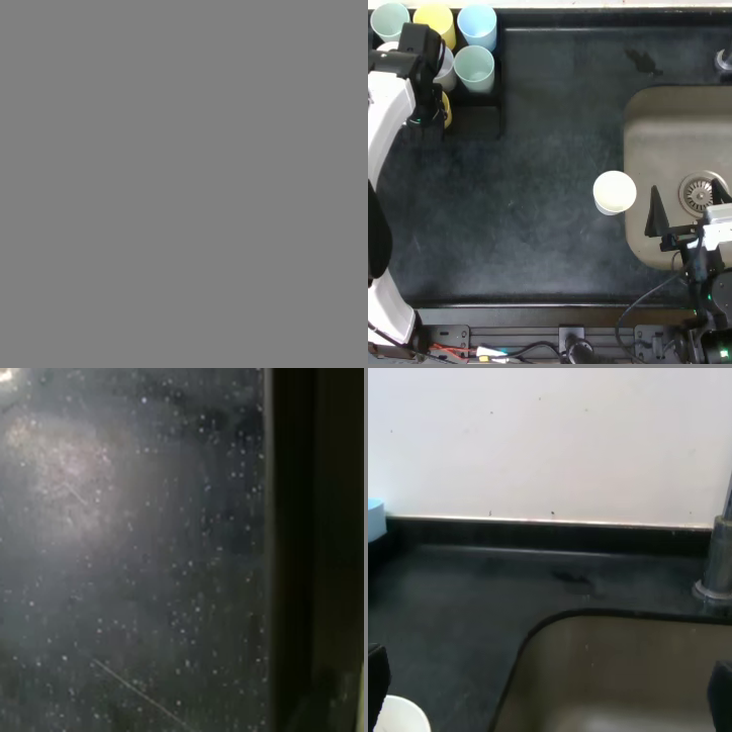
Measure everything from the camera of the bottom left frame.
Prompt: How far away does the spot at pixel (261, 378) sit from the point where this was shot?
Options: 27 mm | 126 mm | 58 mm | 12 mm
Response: 126 mm

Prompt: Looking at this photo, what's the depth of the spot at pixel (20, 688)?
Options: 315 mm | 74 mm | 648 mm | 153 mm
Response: 153 mm

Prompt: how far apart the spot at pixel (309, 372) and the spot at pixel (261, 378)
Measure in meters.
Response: 0.010 m

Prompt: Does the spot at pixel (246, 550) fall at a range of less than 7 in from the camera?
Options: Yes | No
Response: Yes

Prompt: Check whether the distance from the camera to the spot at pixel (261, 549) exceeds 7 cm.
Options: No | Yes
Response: Yes

